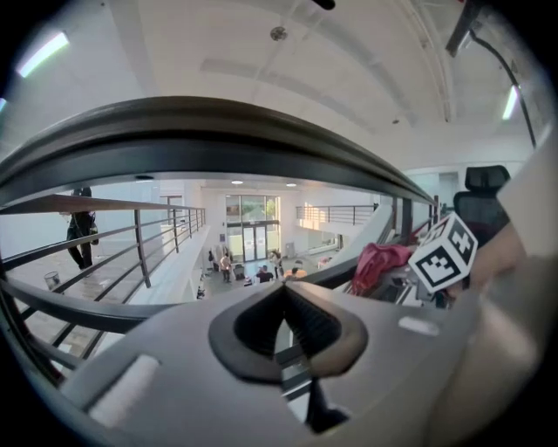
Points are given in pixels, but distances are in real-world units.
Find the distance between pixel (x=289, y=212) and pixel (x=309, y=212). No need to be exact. 154 cm
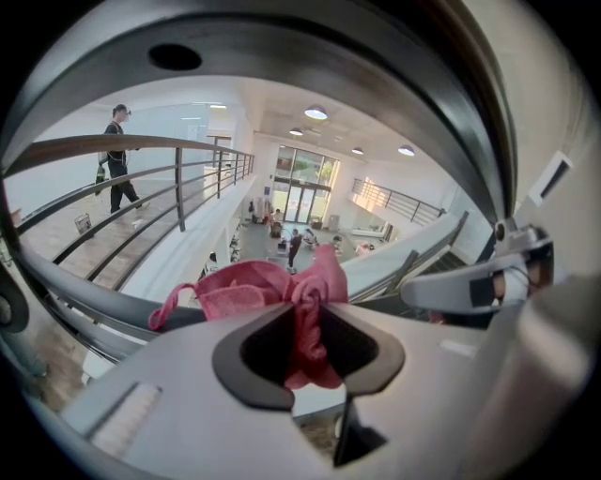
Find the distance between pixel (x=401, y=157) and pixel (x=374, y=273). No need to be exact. 504 cm
